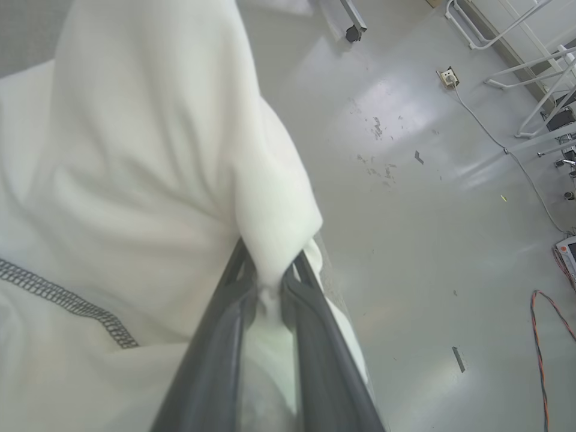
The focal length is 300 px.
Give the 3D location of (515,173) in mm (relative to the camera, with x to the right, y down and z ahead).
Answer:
(1146, -217, 1587)

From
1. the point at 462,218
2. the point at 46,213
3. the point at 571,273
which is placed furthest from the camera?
the point at 571,273

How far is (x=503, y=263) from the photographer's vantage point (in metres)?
1.19

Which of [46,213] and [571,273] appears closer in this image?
[46,213]

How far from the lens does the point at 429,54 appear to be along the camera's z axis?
1.60 meters

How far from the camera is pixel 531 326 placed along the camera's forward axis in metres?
1.14

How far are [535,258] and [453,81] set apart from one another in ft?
3.01

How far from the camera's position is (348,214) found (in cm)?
84.9

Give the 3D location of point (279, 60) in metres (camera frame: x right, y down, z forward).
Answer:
(-0.027, -0.492, 0.936)

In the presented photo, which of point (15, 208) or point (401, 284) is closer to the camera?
point (15, 208)

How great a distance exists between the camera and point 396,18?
1571 mm

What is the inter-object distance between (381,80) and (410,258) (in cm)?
73.9

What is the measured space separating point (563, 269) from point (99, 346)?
1948 mm

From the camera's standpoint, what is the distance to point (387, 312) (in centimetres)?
79.8

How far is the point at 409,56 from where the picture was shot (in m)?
1.46

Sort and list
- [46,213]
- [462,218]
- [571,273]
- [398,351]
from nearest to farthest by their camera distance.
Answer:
[46,213] → [398,351] → [462,218] → [571,273]

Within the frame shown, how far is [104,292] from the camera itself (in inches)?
4.55

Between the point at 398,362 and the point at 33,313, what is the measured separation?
0.82 metres

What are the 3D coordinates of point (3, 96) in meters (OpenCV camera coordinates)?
(-0.115, -0.048, 0.105)

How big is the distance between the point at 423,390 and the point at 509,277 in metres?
0.67

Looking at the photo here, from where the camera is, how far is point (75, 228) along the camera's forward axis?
10.5 cm

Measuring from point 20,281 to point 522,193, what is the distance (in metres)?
1.91

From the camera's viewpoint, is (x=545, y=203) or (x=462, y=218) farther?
(x=545, y=203)
